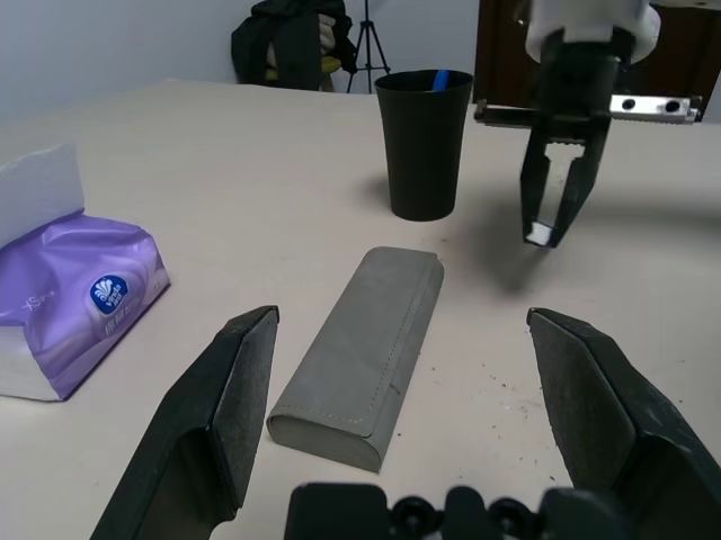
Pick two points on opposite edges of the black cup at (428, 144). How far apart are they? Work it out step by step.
Physical size ≈ 12.9 cm
Edges: (423, 71), (435, 218)
Apparent size = √((435 − 423)² + (218 − 71)²) = 147 px
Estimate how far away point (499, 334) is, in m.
0.270
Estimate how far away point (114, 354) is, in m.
0.279
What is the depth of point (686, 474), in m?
0.065
